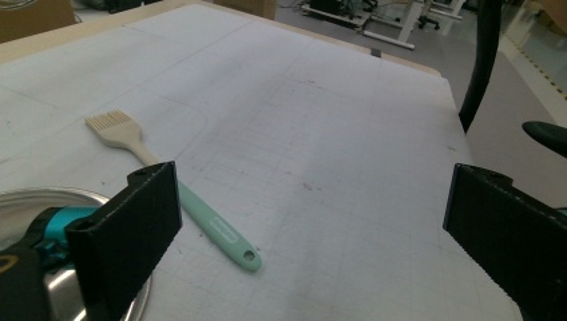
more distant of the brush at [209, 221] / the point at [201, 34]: point at [201, 34]
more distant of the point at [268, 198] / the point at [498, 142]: point at [498, 142]
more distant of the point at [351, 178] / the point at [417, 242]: point at [351, 178]
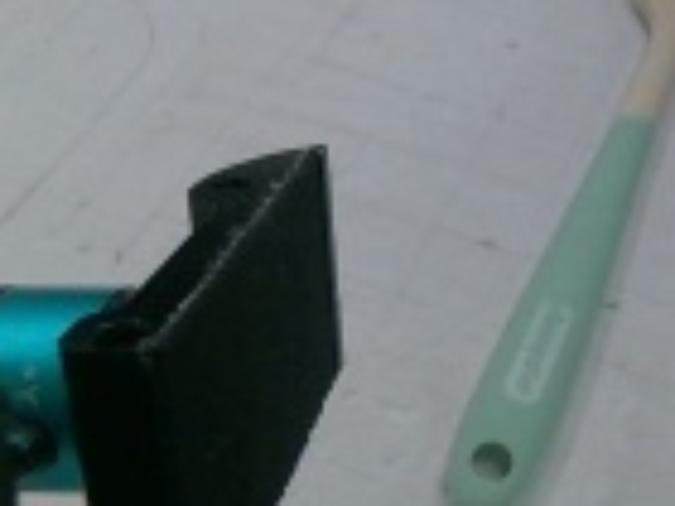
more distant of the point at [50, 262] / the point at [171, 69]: point at [171, 69]
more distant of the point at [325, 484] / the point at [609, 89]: point at [609, 89]
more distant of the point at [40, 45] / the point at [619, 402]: point at [40, 45]
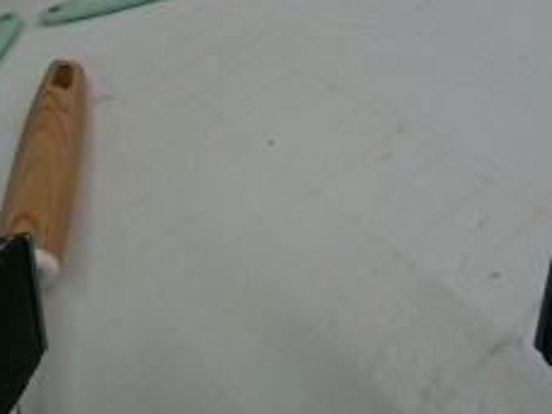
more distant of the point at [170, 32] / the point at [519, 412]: point at [170, 32]
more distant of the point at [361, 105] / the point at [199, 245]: point at [361, 105]
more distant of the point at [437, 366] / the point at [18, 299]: point at [437, 366]
